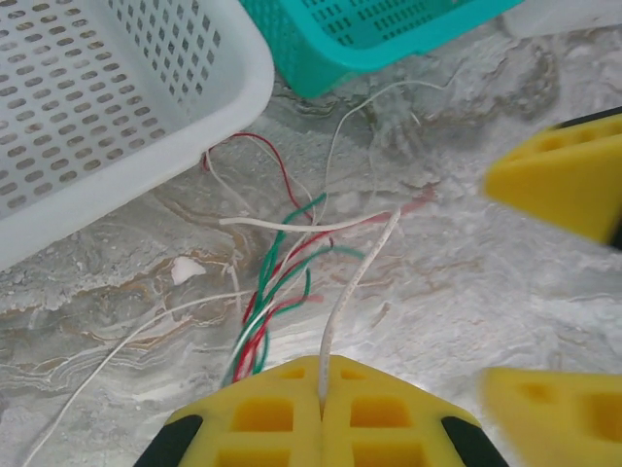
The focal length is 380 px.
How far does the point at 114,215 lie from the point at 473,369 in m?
0.296

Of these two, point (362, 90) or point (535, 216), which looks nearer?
point (535, 216)

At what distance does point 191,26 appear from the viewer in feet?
0.693

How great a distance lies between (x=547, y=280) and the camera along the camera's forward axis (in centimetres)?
35.3

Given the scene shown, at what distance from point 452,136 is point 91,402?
0.349 m

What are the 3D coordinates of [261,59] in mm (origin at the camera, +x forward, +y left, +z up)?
(190, 27, 87)

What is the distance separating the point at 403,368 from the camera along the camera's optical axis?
0.292 metres

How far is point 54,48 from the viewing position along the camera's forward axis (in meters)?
0.256

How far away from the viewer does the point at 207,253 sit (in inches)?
10.47

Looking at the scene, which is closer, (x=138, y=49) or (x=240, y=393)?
(x=240, y=393)

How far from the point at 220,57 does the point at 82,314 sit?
0.175 m

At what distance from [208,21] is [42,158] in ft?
0.458

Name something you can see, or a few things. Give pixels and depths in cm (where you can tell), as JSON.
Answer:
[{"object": "teal basket", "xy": [389, 30]}, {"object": "white basket", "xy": [98, 117], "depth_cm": 25.6}]

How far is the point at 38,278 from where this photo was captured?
232 millimetres

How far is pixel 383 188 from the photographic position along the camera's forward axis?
0.320 metres

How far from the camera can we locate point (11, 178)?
23.2 cm

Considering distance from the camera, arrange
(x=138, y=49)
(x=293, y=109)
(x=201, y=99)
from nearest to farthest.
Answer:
(x=201, y=99)
(x=138, y=49)
(x=293, y=109)

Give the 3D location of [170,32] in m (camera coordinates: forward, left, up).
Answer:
(0.228, 0.088, 0.122)
